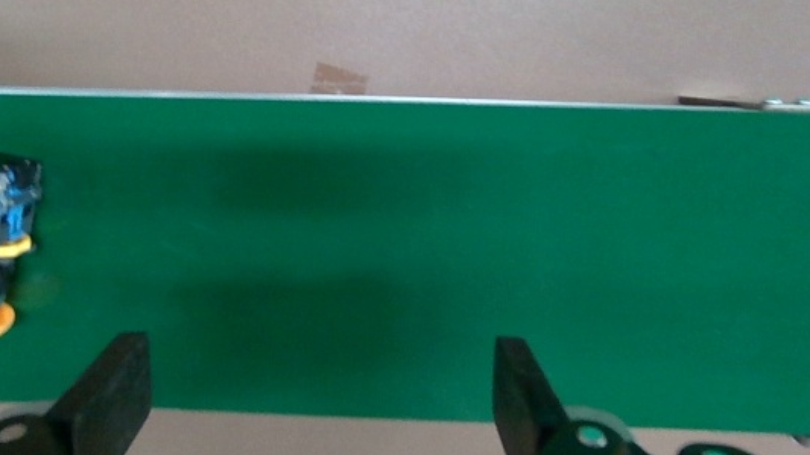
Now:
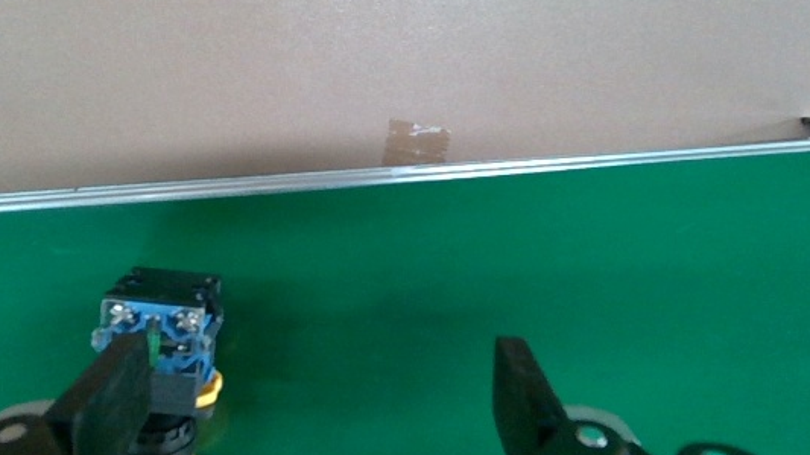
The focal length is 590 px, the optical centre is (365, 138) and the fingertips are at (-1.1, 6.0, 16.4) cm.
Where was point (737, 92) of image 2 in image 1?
[624, 68]
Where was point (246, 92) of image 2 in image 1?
[197, 26]
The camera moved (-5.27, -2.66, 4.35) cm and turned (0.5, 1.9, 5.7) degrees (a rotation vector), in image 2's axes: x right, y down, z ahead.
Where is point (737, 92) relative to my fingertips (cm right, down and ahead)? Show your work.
In image 1: (624, 68)
Lens distortion: small
Without the rotation = (624, 68) rotated by (-0.5, -1.9, -5.7) degrees = (593, 50)
Parallax in x = 593 - 737 = -144 px
Pixels from centre = 593 - 365 = 228 px
Depth = (focal length * move right - pixels from centre * move ahead) / parallax = (590 * (-5.27) - 228 * 4.35) / (-144) = (-3109.3 - 991.8) / (-144) = -4101.1 / (-144) = 28.5 cm
Right of the camera ~ 18.2 cm
Down from the camera ~ -2.3 cm
From the fingertips = (right, down, depth) - fingertips = (18.2, -2.3, 28.5) - (-1.1, 6.0, 16.4) = (19.3, -8.3, 12.1) cm
Between the fingers? no
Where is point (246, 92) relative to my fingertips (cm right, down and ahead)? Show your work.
In image 1: (197, 26)
Lens distortion: small
Without the rotation = (197, 26) rotated by (-0.5, -1.9, -5.7) degrees = (166, 49)
Parallax in x = 166 - 246 = -80 px
Pixels from centre = 166 - 365 = -199 px
Depth = (focal length * move right - pixels from centre * move ahead) / parallax = (590 * (-5.27) - (-199) * 4.35) / (-80) = (-3109.3 - (-865.65)) / (-80) = -2243.65 / (-80) = 28.0 cm
Right of the camera = (x - centre x) * depth / focal length = (246 - 365) * 28.0 / 590 = -5.6 cm
Down from the camera = (y - centre y) * depth / focal length = (92 - 138) * 28.0 / 590 = -2.2 cm
From the fingertips = (right, down, depth) - fingertips = (-5.6, -2.2, 28.0) - (-1.1, 6.0, 16.4) = (-4.5, -8.2, 11.6) cm
Between the fingers? no
